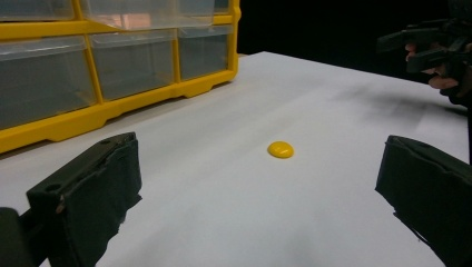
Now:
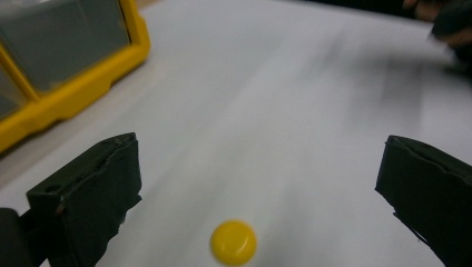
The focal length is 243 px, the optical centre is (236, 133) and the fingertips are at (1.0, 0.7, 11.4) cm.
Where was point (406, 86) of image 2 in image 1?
[411, 114]
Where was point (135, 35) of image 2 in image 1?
[230, 64]
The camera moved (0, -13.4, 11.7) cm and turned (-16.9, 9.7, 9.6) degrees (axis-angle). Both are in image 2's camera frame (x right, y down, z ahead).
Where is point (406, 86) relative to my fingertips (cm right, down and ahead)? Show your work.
Same point in image 1: (411, 114)
Lens distortion: small
With the camera's turn undone = (411, 114) rotated by (16.9, -9.7, -9.6) degrees = (355, 18)
Parallax in y = 18 - 86 = -68 px
Pixels from centre = 18 - 133 = -115 px
Depth = (focal length * move down - pixels from centre * move ahead) / parallax = (243 * (-13.4) - (-115) * 11.7) / (-68) = (-3256.2 - (-1345.5)) / (-68) = -1910.7 / (-68) = 28.1 cm
Right of the camera: about 20.0 cm
Down from the camera: about -5.6 cm
Offset = (right, down, depth) - fingertips = (20.0, -5.6, 28.1) - (1.0, 0.7, 11.4) = (19.0, -6.3, 16.7) cm
Would closing now pinch that exact spot? no
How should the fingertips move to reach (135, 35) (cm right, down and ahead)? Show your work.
Same point in image 1: (230, 64)
Lens distortion: small
With the camera's turn undone = (230, 64) rotated by (16.9, -9.7, -9.6) degrees = (164, -20)
Parallax in y = -20 - 35 = -55 px
Pixels from centre = -20 - 133 = -153 px
Depth = (focal length * move down - pixels from centre * move ahead) / parallax = (243 * (-13.4) - (-153) * 11.7) / (-55) = (-3256.2 - (-1790.1)) / (-55) = -1466.1 / (-55) = 26.7 cm
Right of the camera: about -11.2 cm
Down from the camera: about -11.0 cm
Offset = (right, down, depth) - fingertips = (-11.2, -11.0, 26.7) - (1.0, 0.7, 11.4) = (-12.2, -11.7, 15.3) cm
Would closing now pinch that exact spot? no
